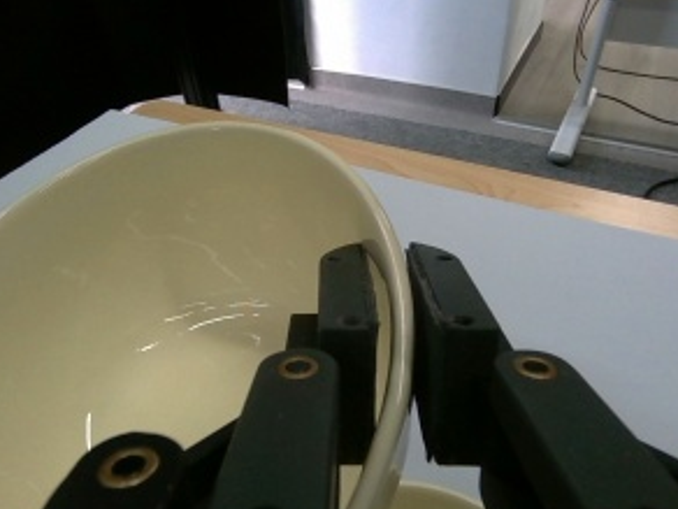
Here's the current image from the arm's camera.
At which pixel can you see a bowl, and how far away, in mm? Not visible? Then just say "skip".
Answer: [140, 328], 189 millimetres
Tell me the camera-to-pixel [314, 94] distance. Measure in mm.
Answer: 2137
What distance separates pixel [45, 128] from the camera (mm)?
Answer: 1160
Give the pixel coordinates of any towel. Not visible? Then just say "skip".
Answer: skip
